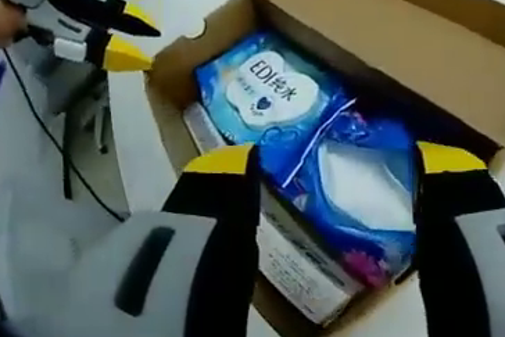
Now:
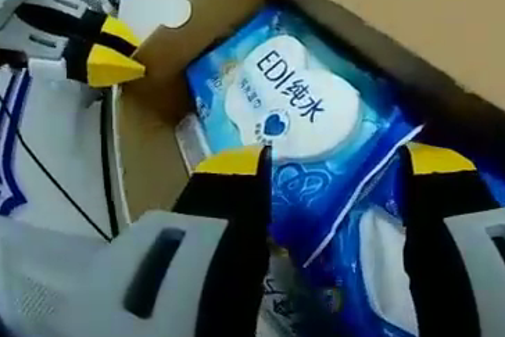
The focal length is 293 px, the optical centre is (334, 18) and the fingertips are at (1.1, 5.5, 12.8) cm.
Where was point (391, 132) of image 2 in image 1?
[336, 103]
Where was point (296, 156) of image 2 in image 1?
[278, 120]
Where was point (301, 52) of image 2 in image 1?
[281, 61]
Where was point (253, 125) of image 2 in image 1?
[248, 104]
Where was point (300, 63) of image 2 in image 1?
[280, 68]
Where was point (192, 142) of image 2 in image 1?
[197, 121]
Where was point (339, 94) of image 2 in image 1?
[305, 85]
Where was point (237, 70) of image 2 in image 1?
[234, 72]
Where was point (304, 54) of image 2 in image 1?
[282, 62]
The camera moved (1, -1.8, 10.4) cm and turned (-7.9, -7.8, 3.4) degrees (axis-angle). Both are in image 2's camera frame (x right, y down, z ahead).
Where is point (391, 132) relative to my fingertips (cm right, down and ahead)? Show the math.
Same point in image 1: (336, 103)
Lens distortion: small
Without the rotation = (336, 103) rotated by (7.9, 7.8, -3.4) degrees = (379, 60)
Shift in y = 60 − 132 = -72 px
Pixels from centre = 60 − 18 = 42 px
Depth = (focal length × move down − pixels from centre × move ahead) ÷ shift = (293 × (-1.8) − 42 × 10.4) ÷ (-72) = (-527.4 − 436.8) ÷ (-72) = -964.2 ÷ (-72) = 13.4 cm
Right of the camera ≈ 2.8 cm
Down from the camera ≈ 5.6 cm
Offset = (right, down, depth) − fingertips = (2.8, 5.6, 13.4) − (1.1, 5.5, 12.8) = (1.7, 0.1, 0.6) cm
Between the fingers? maybe
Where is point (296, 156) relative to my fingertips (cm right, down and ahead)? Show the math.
Same point in image 1: (278, 120)
Lens distortion: large, but it has little effect on this depth
Without the rotation = (278, 120) rotated by (7.9, 7.8, -3.4) degrees = (325, 77)
Shift in y = 77 − 156 = -79 px
Pixels from centre = 77 − 18 = 59 px
Depth = (focal length × move down − pixels from centre × move ahead) ÷ shift = (293 × (-1.8) − 59 × 10.4) ÷ (-79) = (-527.4 − 613.6) ÷ (-79) = -1141 ÷ (-79) = 14.4 cm
Right of the camera ≈ -2.0 cm
Down from the camera ≈ 7.4 cm
Offset = (right, down, depth) − fingertips = (-2.0, 7.4, 14.4) − (1.1, 5.5, 12.8) = (-3.1, 1.9, 1.6) cm
Between the fingers? no
